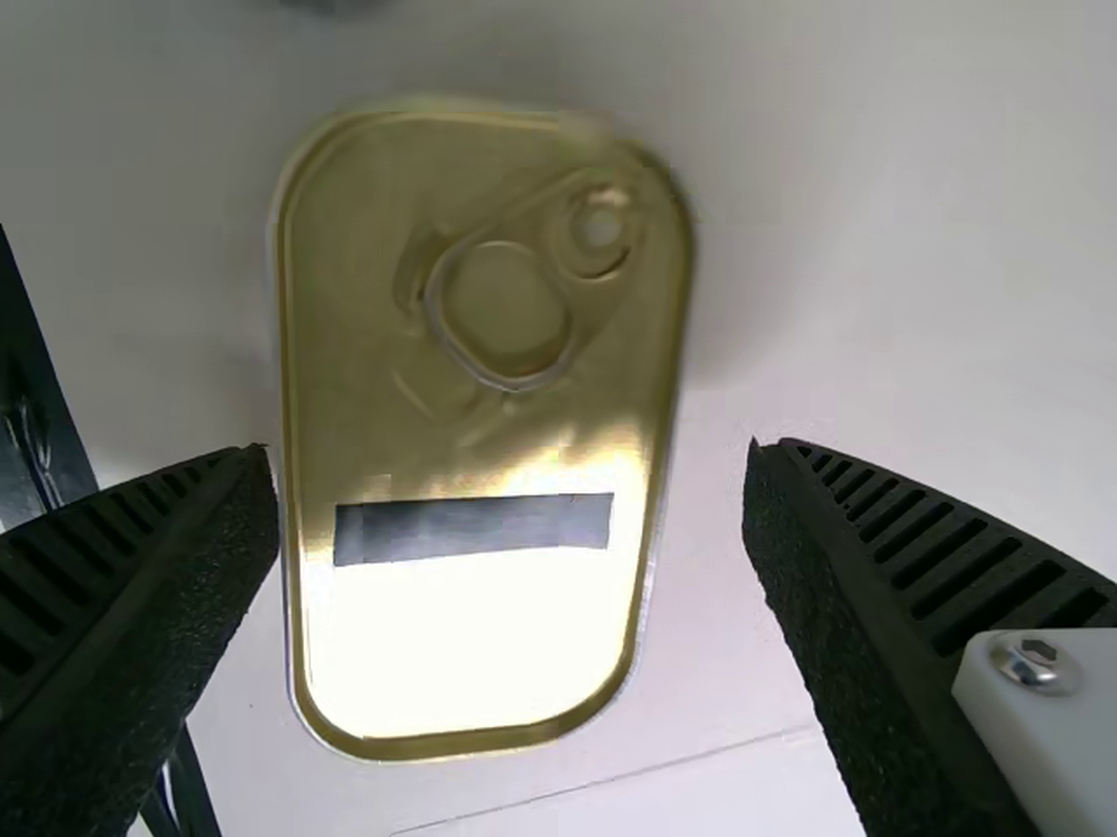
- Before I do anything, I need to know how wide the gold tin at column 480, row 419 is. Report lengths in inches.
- My estimate is 3.2 inches.
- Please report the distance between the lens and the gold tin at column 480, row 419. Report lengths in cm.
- The camera is 12.9 centimetres from the gold tin at column 480, row 419.
